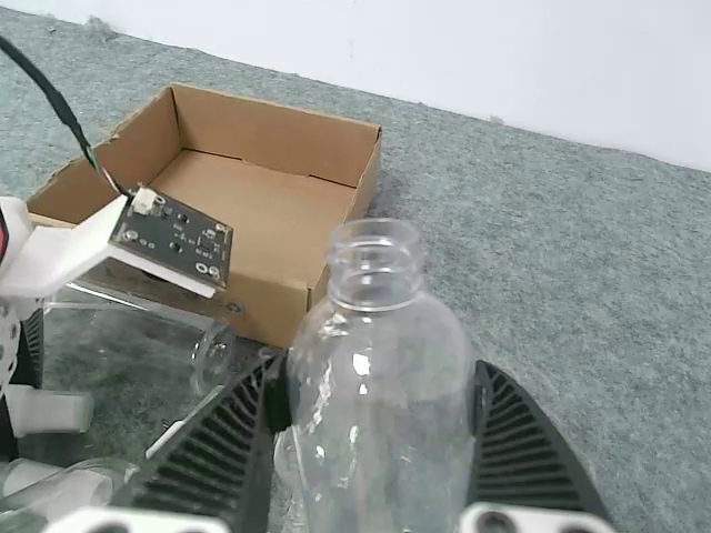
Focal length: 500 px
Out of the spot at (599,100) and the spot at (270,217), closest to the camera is the spot at (270,217).
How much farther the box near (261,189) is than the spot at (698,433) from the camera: 11.8 cm.
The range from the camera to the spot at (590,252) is 32.1 cm.
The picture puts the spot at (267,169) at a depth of 37.4 cm.
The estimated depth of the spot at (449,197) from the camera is 35.4 cm.
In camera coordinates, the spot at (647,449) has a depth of 23.7 cm.
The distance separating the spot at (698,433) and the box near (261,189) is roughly 29.3 cm.
